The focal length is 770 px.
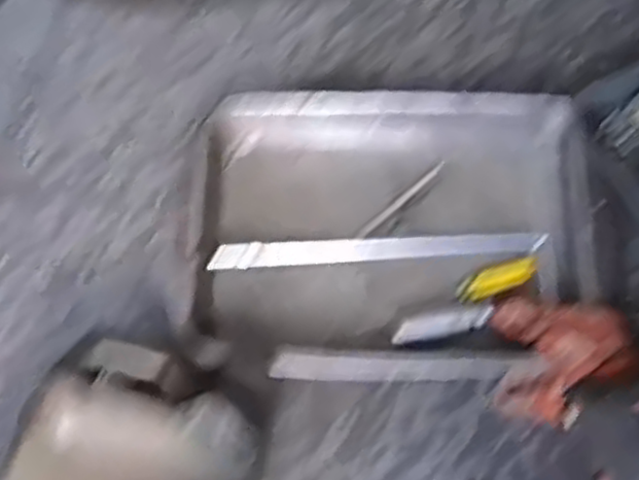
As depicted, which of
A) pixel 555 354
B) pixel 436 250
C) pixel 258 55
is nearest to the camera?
pixel 555 354

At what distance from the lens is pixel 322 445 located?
0.620 metres

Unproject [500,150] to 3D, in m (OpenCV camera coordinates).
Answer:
(0.160, -0.078, 0.673)

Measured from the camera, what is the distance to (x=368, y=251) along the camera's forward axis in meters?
0.665

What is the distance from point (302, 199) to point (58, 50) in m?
0.296

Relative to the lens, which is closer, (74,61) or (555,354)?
(555,354)

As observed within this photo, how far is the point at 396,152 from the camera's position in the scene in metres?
0.694

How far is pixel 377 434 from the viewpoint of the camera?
2.031ft

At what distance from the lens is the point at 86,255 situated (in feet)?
2.290

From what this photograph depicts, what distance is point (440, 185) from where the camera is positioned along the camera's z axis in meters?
0.686

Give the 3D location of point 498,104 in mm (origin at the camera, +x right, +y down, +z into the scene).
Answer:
(158, -120, 676)

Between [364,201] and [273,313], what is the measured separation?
13.7 cm

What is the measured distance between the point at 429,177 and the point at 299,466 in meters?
0.272

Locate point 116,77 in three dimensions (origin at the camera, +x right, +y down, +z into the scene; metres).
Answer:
(-0.202, -0.162, 0.782)

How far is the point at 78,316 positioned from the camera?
2.192ft

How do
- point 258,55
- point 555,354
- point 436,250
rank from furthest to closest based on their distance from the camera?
point 258,55, point 436,250, point 555,354

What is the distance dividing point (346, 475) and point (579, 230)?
284mm

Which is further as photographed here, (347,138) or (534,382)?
(347,138)

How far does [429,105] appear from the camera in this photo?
0.683 m

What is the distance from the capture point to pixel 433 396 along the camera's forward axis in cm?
62.4

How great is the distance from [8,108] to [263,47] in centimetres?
25.1

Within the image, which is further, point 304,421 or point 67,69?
point 67,69

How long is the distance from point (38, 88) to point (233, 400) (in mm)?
388
